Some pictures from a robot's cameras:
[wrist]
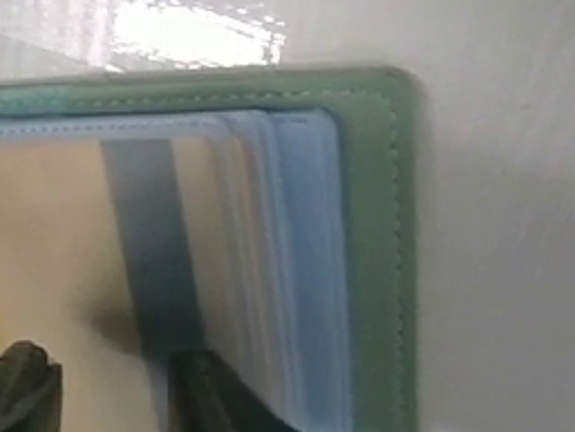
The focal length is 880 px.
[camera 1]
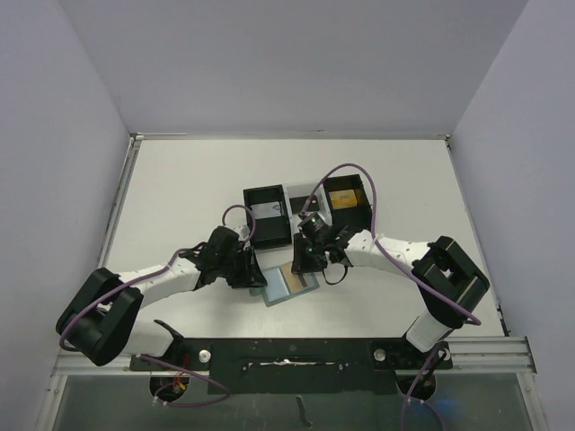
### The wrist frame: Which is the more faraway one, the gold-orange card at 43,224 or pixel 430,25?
the gold-orange card at 43,224

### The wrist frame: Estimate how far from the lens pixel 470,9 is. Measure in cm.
roughly 13.6 cm

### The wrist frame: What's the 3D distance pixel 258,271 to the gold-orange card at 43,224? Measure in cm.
roughly 4.1 cm

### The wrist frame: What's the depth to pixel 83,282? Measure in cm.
roughly 16.1 cm

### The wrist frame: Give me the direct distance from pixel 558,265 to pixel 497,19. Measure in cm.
roughly 4.0 cm

